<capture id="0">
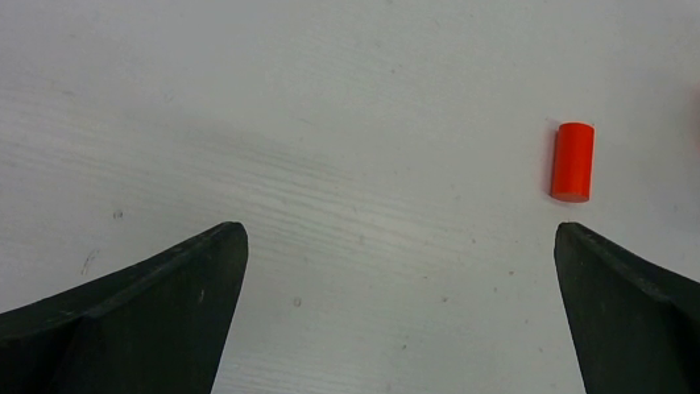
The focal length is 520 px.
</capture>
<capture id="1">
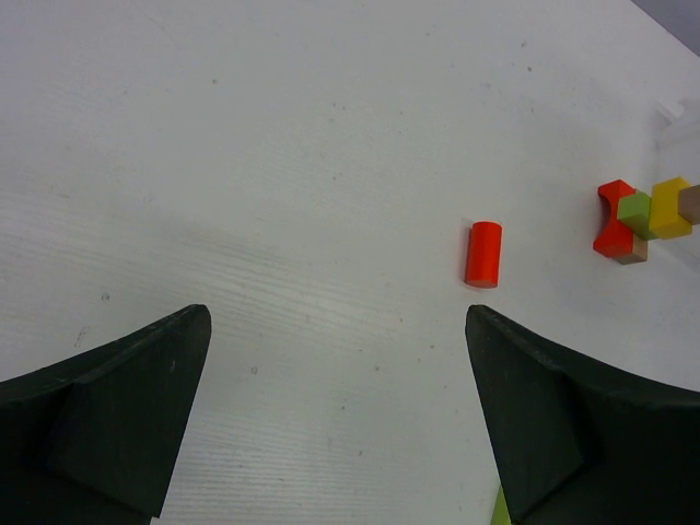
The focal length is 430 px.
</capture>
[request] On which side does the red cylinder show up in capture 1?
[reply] right
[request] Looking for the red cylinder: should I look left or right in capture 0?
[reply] right
